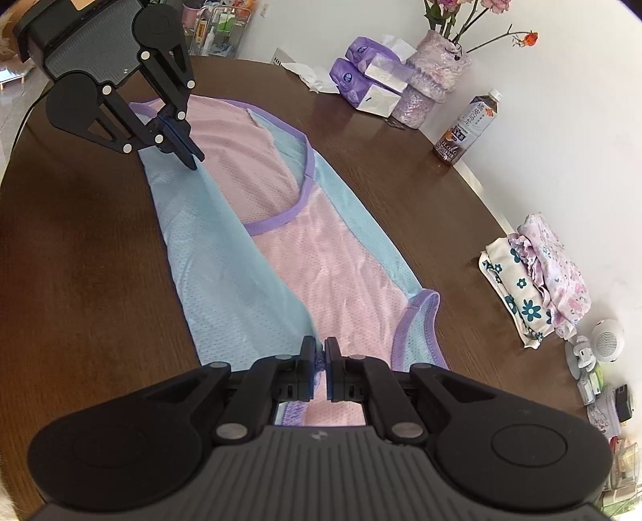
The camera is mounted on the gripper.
Would the spot at (x=394, y=45) be farther from the viewpoint than the spot at (x=405, y=416)?
1. No
2. Yes
2.
Would the spot at (x=321, y=85) be farther from the viewpoint than the spot at (x=331, y=472)?
1. No
2. Yes
2.
Are the camera and the spot at (x=529, y=206) separated by more than 30 centimetres?
1. Yes
2. No
1.
How far off is the spot at (x=518, y=204) from whoever took this picture?
1. 35.7 centimetres
2. 53.3 centimetres
2.
Does the gap between the lens and the spot at (x=482, y=202) exceed 140 centimetres?
1. Yes
2. No
2.
The spot at (x=331, y=472) and the spot at (x=405, y=416): distance?
1. 11.5 centimetres
2. 5.3 centimetres
3. 25.2 centimetres
4. 2.4 centimetres
4.
